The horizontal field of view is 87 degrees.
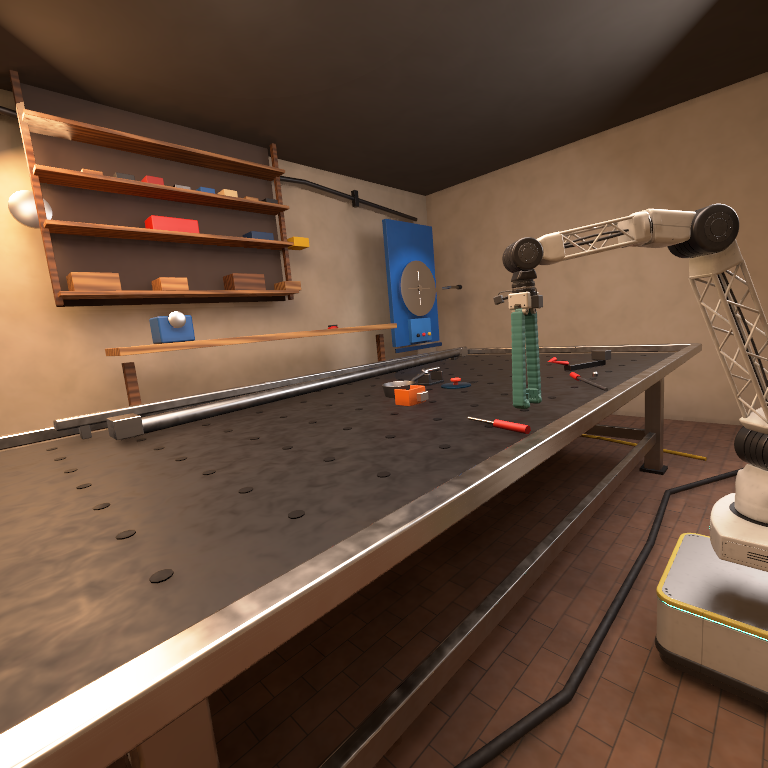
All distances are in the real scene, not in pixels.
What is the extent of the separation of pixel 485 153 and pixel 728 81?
2.08m

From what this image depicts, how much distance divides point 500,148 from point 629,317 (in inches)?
90.12

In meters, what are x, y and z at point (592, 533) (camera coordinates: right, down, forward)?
(1.145, 0.821, 2.225)

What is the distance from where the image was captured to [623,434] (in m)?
3.06

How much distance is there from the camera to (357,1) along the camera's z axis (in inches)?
88.09

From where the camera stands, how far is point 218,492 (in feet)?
3.35

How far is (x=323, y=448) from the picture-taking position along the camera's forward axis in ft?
4.33

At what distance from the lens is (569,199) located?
452.7cm

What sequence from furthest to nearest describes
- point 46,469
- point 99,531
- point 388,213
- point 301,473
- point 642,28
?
point 388,213, point 642,28, point 46,469, point 301,473, point 99,531

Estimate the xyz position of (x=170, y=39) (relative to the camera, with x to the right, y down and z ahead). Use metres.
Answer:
(-1.263, -2.038, 2.397)

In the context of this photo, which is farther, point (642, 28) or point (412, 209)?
point (412, 209)

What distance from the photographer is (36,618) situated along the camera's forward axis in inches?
23.49

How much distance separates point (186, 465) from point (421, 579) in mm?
1262

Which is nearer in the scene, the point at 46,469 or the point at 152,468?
the point at 152,468

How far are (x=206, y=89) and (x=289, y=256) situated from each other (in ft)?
5.31

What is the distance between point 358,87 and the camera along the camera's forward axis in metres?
3.04

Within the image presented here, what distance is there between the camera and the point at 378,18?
7.794ft

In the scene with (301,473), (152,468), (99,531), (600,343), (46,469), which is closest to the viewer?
(99,531)

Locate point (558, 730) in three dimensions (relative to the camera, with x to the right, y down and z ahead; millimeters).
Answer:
(518, 1028, 1202)

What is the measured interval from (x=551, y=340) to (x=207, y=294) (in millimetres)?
3839

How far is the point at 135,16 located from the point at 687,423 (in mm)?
5292

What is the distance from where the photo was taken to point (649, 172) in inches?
156.80

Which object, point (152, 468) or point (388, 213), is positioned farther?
point (388, 213)
